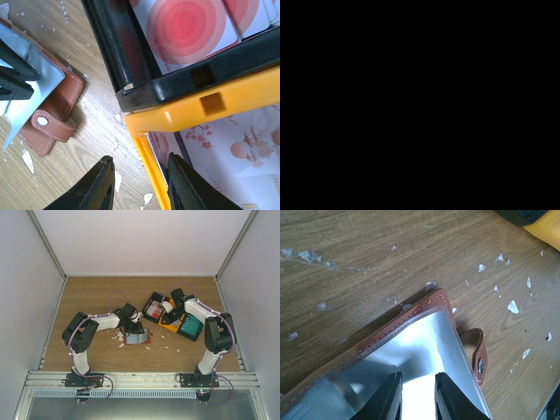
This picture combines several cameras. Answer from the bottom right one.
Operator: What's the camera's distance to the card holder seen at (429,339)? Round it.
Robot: 10 cm
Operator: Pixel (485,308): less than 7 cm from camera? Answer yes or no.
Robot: no
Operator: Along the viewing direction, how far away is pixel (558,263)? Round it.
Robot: 22 cm
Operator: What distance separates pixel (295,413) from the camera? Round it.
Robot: 7 cm
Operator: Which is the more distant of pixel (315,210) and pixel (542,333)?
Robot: pixel (542,333)
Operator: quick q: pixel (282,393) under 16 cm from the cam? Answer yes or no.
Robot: yes
